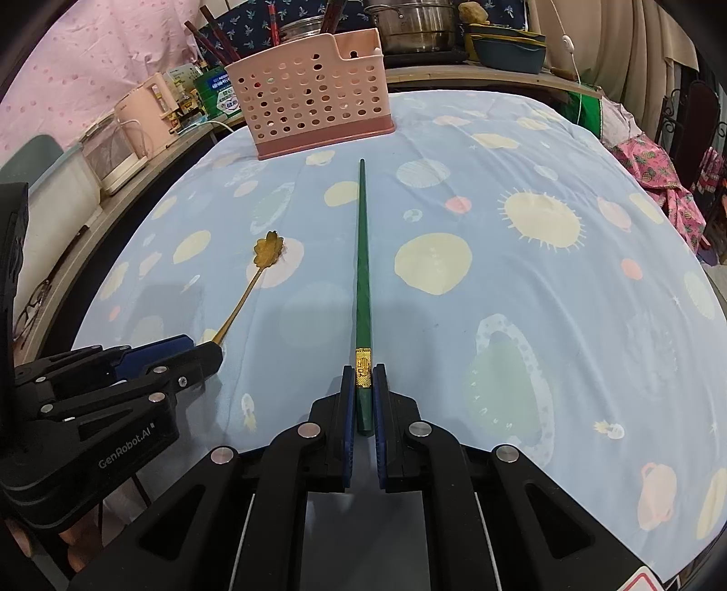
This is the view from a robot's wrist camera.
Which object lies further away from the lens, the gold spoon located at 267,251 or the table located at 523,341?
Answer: The gold spoon
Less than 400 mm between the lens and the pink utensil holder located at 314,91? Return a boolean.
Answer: True
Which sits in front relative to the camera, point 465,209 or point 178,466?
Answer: Point 178,466
